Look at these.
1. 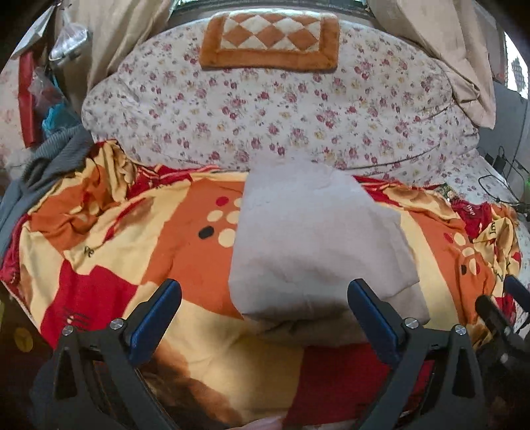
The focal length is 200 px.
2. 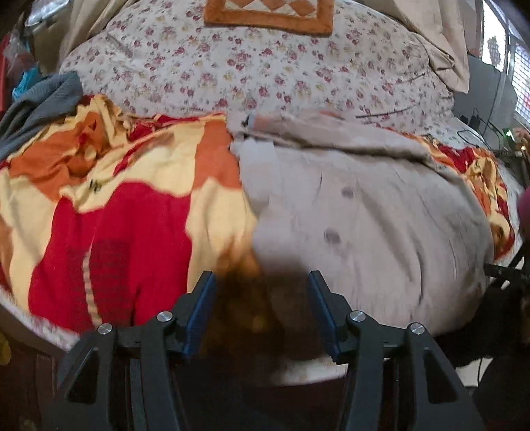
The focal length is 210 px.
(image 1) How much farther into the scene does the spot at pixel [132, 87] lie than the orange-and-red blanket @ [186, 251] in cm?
around 18.8 cm

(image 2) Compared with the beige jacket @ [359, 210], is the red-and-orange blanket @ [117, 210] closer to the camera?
yes

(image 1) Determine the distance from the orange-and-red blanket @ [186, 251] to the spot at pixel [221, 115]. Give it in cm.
around 39.7 cm

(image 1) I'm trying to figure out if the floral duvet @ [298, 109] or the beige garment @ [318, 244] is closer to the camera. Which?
the beige garment

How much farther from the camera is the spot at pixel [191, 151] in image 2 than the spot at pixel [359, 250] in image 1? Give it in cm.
9.2 cm

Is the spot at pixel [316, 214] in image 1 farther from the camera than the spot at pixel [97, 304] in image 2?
yes

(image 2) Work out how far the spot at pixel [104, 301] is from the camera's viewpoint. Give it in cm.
around 12.0 cm

